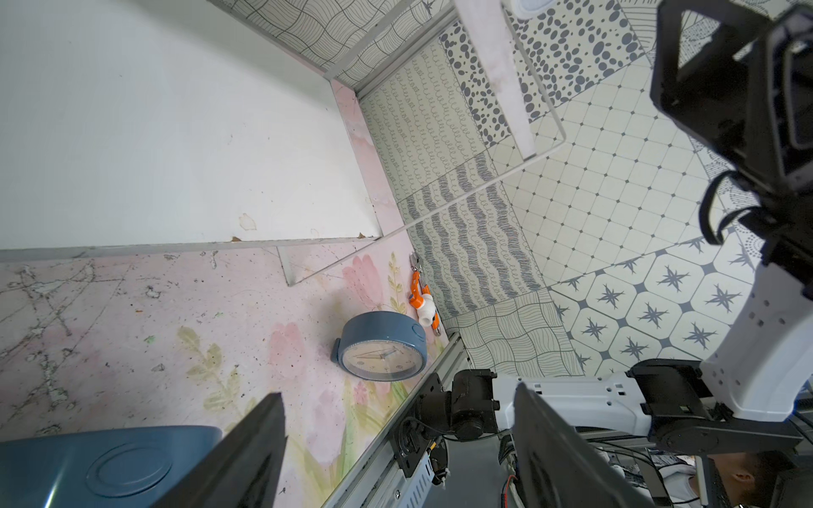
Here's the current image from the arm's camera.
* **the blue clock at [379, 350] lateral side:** left
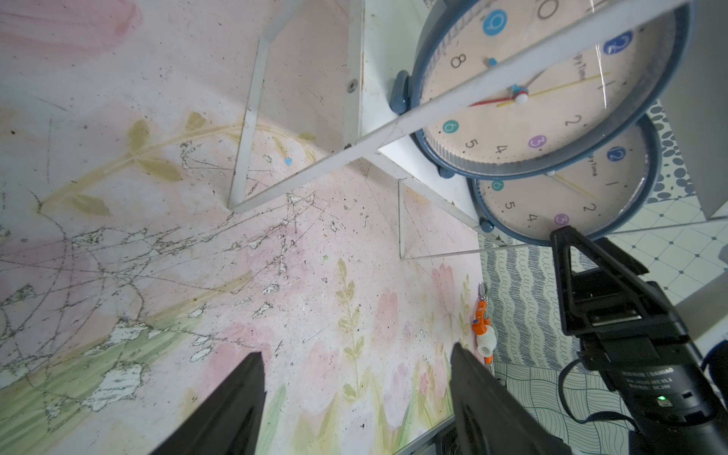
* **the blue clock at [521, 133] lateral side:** right
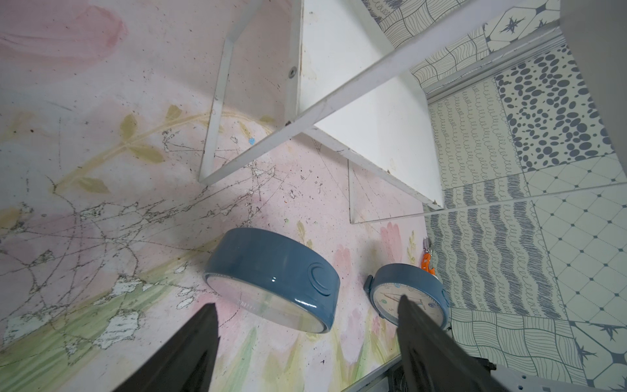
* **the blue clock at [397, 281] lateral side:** right
